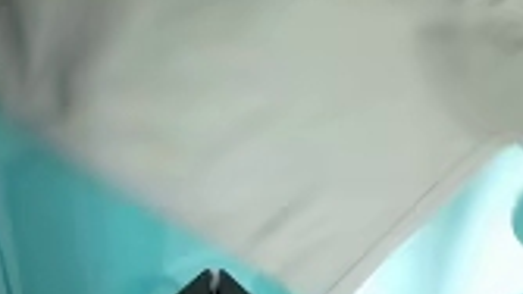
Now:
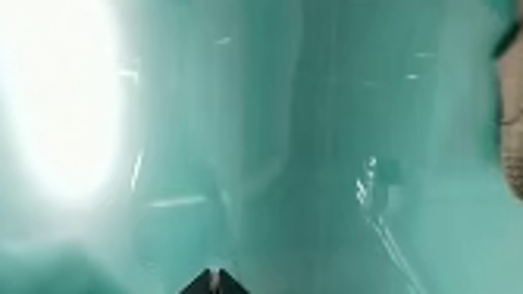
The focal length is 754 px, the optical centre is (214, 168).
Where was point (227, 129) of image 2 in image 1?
out of view
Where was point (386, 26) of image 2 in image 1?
out of view
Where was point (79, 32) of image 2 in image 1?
out of view
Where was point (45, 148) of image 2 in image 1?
out of view
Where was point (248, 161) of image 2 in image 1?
out of view
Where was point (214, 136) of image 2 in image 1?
out of view
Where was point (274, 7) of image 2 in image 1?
out of view
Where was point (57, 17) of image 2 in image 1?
out of view
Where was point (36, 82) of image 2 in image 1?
out of view
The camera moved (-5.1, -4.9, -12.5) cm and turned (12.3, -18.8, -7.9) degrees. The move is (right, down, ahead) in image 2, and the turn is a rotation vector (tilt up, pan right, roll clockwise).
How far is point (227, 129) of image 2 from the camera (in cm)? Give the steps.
In image 1: out of view, so can't triangulate
Depth by eye: about 34.6 cm
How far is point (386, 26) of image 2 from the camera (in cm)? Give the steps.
In image 1: out of view, so can't triangulate
Depth by eye: about 32.9 cm
